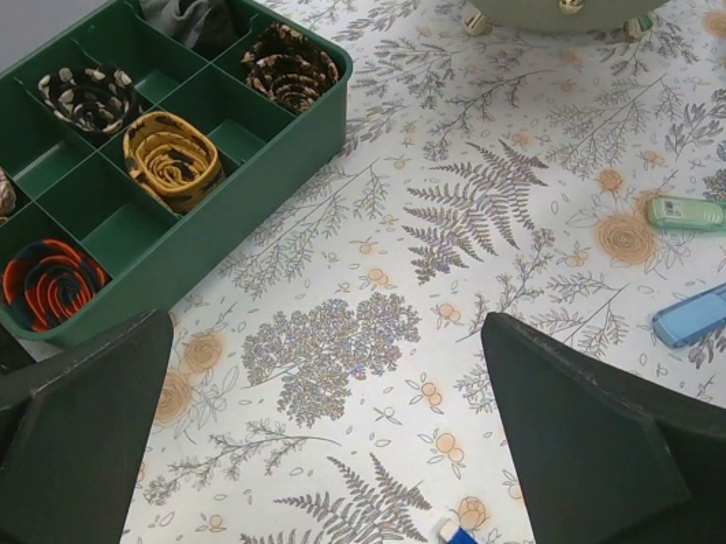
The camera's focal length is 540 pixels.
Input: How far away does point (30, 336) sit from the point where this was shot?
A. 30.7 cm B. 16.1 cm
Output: A.
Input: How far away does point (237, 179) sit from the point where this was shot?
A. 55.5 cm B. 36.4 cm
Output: B.
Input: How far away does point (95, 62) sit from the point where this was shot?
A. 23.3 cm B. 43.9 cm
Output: B.
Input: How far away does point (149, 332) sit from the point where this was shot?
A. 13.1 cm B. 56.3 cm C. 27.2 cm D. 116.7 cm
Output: A.
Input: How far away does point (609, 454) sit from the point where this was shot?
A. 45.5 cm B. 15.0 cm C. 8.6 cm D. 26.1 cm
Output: C.
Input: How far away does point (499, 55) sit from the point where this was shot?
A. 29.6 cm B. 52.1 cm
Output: B.
